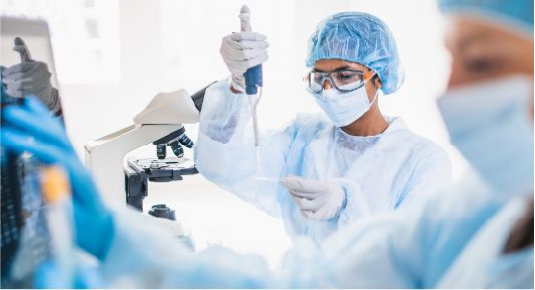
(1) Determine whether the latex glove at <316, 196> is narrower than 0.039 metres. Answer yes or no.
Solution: No
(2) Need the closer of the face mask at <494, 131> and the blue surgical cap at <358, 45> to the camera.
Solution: The face mask, it seems.
